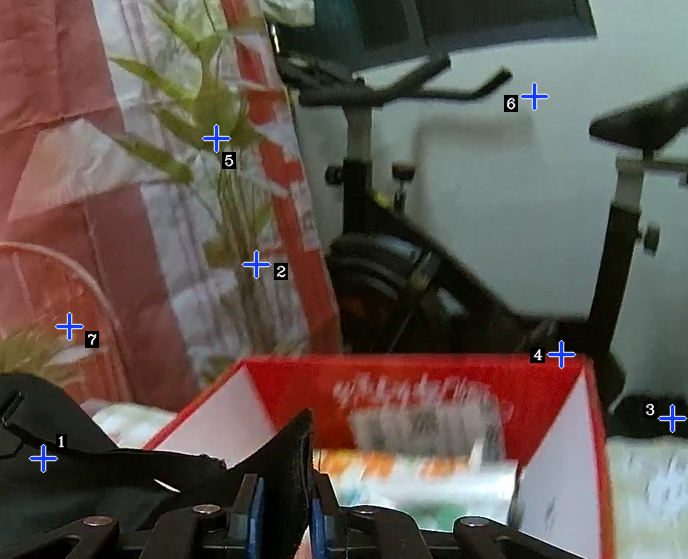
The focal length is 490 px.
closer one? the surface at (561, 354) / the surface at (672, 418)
surface at (561, 354)
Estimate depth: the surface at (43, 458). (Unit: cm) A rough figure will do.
18
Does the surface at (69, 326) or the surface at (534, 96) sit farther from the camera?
surface at (534, 96)
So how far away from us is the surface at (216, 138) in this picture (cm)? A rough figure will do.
87
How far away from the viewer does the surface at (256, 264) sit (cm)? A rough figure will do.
95
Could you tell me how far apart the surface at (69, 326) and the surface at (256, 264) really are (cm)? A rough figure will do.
39
